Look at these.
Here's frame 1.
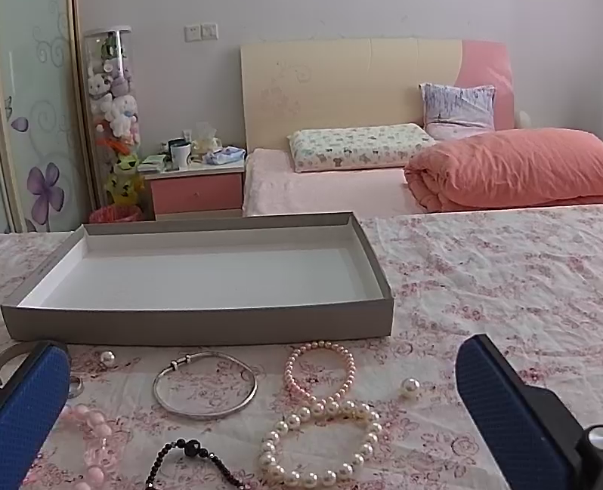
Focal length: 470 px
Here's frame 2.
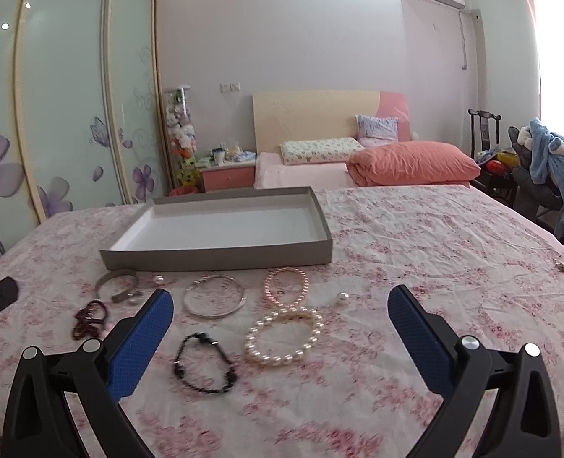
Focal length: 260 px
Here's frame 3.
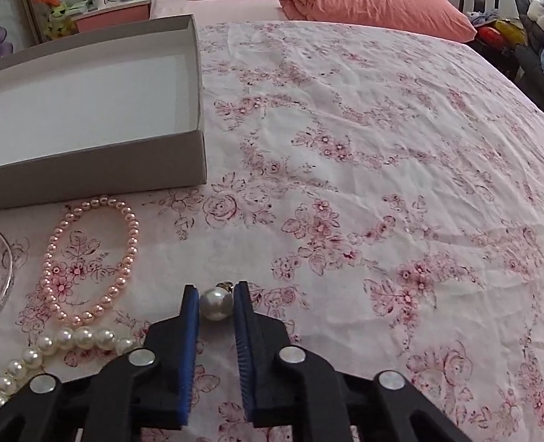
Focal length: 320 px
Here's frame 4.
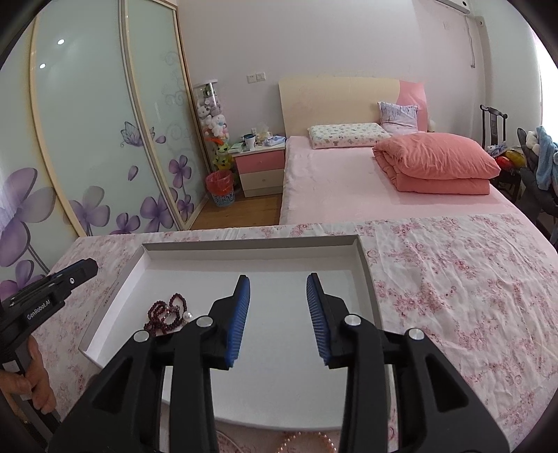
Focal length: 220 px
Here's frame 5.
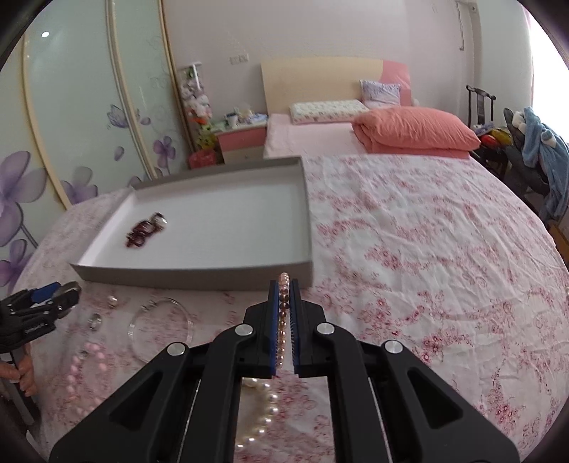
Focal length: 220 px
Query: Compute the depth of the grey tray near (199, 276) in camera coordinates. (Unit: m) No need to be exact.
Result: 0.2 m
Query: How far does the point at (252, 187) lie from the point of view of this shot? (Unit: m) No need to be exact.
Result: 0.3 m
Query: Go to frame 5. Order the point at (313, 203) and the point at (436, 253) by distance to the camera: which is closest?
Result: the point at (436, 253)
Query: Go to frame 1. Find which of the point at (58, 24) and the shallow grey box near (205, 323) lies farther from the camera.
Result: the point at (58, 24)
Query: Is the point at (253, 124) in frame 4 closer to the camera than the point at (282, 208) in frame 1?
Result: no
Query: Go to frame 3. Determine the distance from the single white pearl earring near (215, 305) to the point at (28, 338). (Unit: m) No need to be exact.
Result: 0.1 m
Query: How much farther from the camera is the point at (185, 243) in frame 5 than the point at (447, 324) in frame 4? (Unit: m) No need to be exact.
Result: 0.1 m
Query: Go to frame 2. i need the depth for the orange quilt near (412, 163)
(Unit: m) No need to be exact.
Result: 1.2 m
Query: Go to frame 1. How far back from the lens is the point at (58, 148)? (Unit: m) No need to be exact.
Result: 2.0 m
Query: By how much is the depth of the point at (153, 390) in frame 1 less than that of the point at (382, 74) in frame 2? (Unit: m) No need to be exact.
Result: 1.8 m
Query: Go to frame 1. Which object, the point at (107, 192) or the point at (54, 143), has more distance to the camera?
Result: the point at (107, 192)
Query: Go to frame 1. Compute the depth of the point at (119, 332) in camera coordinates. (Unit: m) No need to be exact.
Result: 0.3 m
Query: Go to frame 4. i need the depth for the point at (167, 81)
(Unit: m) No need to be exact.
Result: 1.4 m
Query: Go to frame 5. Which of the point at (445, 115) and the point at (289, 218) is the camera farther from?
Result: the point at (445, 115)
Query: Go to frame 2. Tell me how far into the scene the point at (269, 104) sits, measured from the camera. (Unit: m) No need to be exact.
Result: 2.1 m
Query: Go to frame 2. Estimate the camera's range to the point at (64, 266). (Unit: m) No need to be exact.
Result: 0.3 m
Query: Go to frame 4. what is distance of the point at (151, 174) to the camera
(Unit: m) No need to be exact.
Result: 1.3 m
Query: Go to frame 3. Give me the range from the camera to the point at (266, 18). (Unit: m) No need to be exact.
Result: 1.2 m
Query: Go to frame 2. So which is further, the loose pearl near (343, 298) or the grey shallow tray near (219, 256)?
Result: the grey shallow tray
